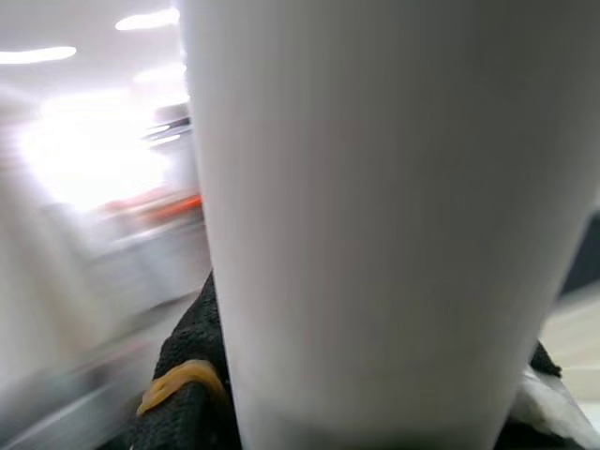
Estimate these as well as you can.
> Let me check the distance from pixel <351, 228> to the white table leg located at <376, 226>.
About 0.3 cm.
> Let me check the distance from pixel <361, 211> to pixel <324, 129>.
About 1.0 cm.
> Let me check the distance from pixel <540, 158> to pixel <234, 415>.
About 6.0 cm.
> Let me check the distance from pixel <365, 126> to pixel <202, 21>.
About 2.4 cm.
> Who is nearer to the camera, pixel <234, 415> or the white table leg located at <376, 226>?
The white table leg located at <376, 226>.
